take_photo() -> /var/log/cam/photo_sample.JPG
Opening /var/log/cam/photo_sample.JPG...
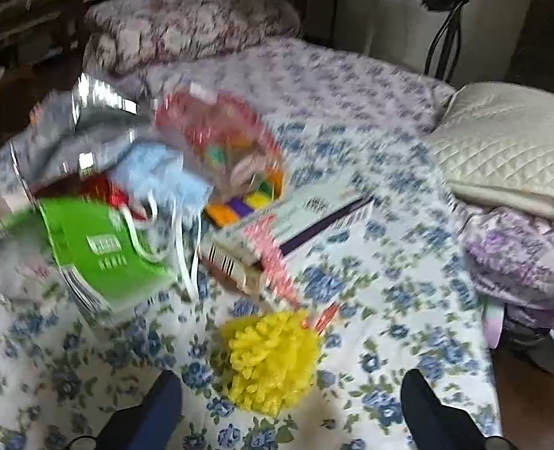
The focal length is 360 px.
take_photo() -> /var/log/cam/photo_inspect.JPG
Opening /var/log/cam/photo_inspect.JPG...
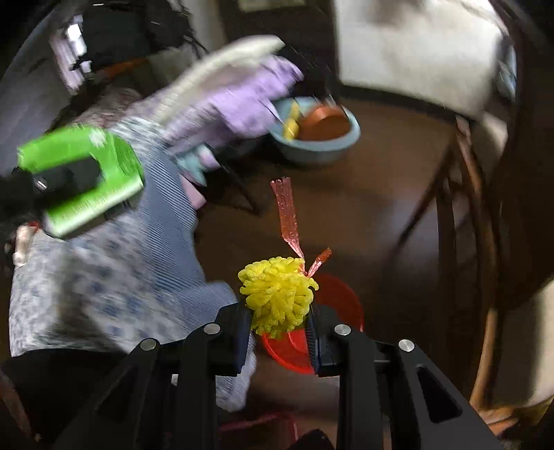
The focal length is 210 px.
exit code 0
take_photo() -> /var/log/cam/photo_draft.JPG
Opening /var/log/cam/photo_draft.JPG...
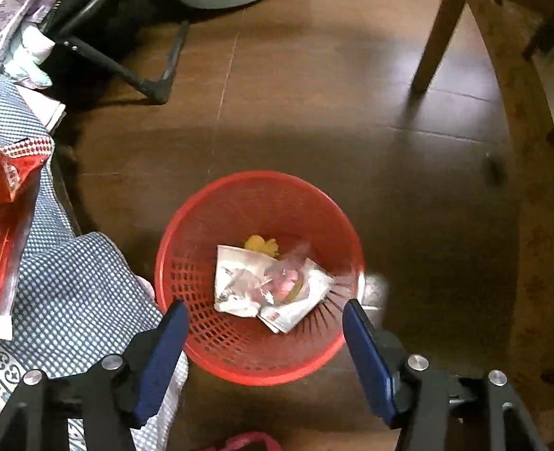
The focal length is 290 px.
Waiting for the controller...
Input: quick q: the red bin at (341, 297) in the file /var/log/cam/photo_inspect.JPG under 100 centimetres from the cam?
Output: yes
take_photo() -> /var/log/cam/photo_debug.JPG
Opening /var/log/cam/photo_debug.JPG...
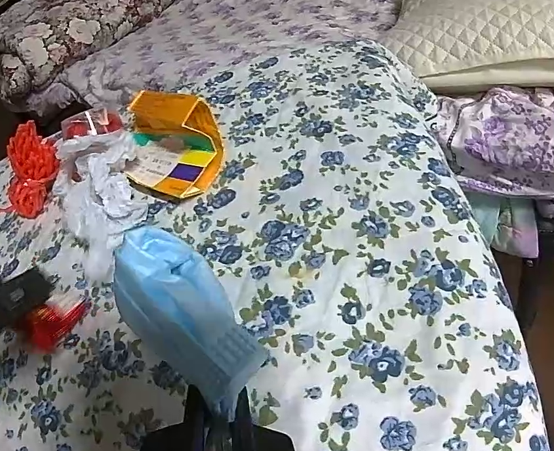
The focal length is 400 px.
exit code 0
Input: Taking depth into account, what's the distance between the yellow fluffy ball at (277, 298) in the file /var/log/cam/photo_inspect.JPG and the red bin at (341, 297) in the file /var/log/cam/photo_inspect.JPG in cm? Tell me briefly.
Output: They're about 40.2 centimetres apart.
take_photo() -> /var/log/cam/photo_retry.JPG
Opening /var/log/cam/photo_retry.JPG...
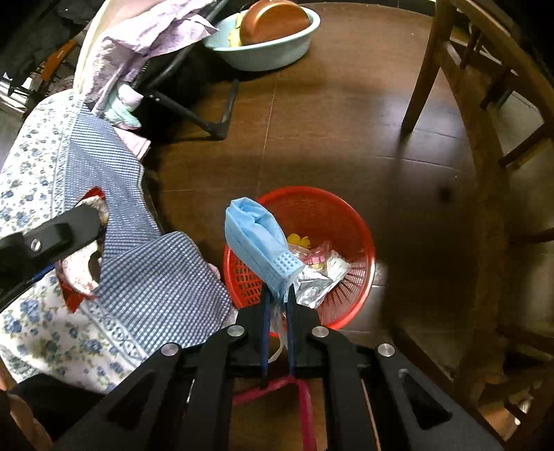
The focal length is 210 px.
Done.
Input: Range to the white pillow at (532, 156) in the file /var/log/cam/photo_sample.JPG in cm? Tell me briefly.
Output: 39.0 centimetres.
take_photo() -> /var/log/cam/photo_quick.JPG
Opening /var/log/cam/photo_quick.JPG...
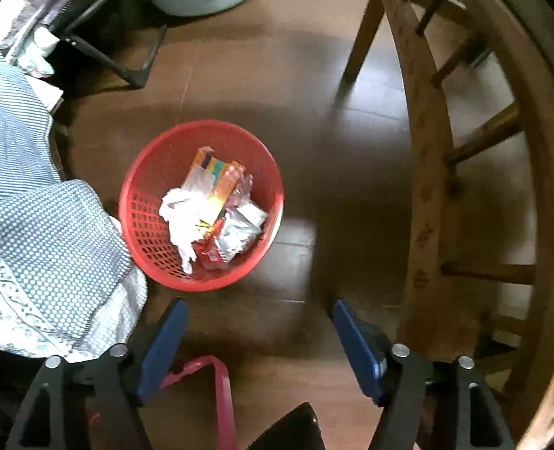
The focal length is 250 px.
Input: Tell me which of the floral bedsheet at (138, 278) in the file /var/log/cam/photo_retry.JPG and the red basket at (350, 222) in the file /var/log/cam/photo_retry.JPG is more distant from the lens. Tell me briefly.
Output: The red basket sits farther back.
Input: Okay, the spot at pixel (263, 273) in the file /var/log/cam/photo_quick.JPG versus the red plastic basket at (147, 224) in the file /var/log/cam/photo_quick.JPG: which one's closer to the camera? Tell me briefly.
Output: The red plastic basket at (147, 224) in the file /var/log/cam/photo_quick.JPG is closest.
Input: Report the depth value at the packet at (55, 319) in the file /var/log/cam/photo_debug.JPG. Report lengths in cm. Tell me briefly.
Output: The camera is 18.9 centimetres from the packet at (55, 319) in the file /var/log/cam/photo_debug.JPG.
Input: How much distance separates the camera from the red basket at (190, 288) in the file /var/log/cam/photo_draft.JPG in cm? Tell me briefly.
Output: Roughly 33.5 centimetres from the viewpoint.
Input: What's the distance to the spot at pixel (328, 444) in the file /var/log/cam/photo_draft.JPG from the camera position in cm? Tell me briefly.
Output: 38.9 centimetres or so.
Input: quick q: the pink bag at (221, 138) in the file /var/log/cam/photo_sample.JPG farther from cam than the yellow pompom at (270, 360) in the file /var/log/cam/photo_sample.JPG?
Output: yes
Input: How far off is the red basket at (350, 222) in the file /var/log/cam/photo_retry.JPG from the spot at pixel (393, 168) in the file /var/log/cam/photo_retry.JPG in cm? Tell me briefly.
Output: About 26.8 centimetres, straight-line.
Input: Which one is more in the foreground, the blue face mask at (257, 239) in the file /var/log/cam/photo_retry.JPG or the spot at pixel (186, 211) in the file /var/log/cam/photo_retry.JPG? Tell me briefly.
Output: The blue face mask at (257, 239) in the file /var/log/cam/photo_retry.JPG is closest.
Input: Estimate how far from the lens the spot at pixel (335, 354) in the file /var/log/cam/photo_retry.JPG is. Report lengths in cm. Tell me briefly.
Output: I'd estimate 6.1 centimetres.
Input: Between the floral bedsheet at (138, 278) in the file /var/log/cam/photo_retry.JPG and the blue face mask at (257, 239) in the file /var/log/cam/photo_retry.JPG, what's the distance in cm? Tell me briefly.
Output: Looks like 20.8 centimetres.
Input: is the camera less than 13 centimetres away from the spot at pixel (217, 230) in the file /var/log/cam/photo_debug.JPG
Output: no
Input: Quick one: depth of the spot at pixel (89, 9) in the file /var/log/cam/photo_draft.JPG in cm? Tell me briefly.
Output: The depth is 28.4 centimetres.
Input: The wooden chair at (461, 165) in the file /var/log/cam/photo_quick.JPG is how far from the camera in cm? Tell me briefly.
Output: Close to 13.9 centimetres.
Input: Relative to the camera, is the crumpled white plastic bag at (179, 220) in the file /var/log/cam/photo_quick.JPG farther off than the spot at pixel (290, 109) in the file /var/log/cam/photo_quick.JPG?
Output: no
